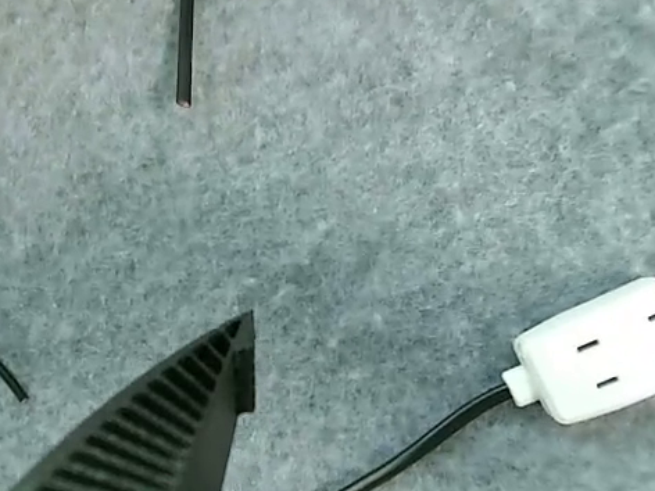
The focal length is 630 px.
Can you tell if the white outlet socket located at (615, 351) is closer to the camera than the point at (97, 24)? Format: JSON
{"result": true}
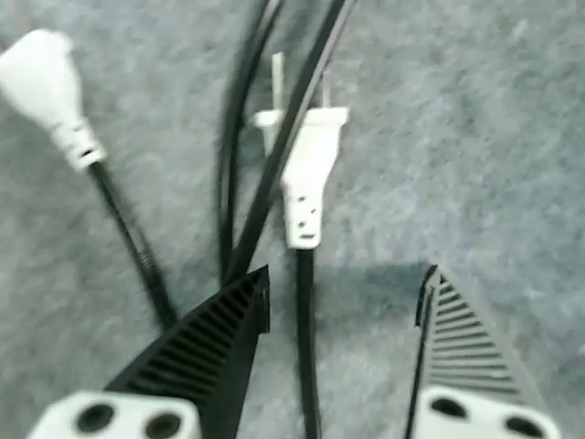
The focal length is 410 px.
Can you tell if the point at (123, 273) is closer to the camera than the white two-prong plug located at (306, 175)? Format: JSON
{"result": false}
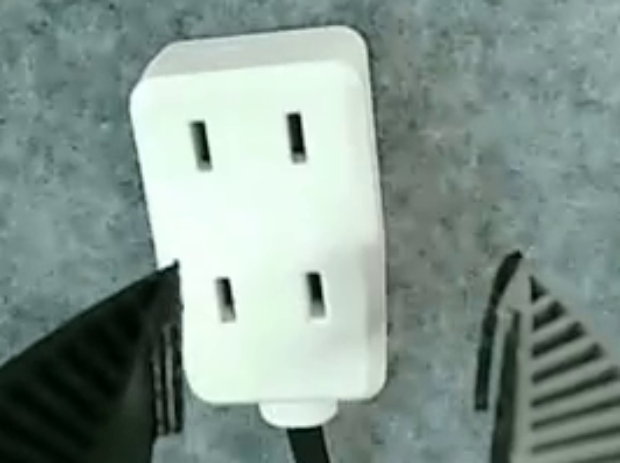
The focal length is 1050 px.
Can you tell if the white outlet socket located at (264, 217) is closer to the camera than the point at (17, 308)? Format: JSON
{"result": true}
